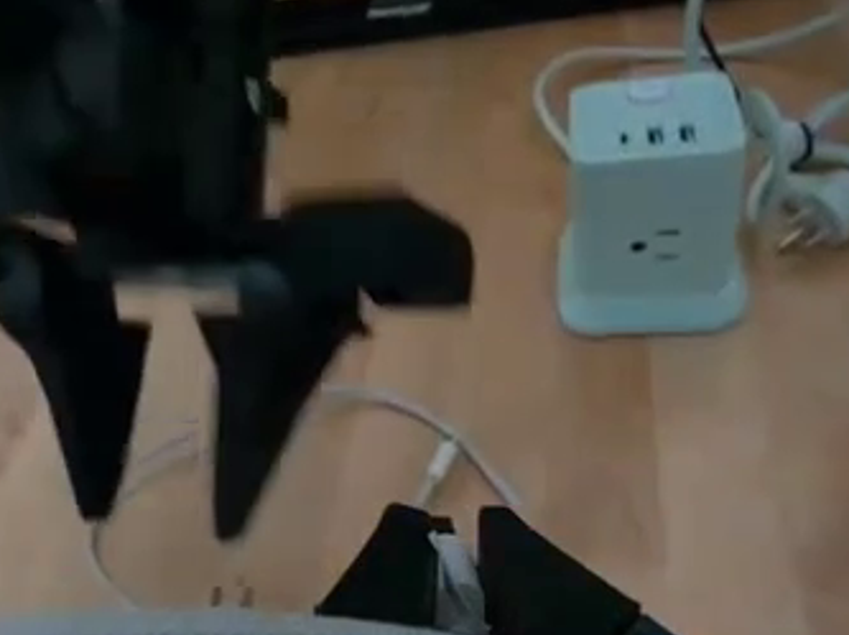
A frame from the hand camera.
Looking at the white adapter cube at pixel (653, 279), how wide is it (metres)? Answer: 0.068 metres.
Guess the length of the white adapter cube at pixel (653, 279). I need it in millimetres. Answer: 109 millimetres.
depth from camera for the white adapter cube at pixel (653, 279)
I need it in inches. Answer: 14.3 inches.
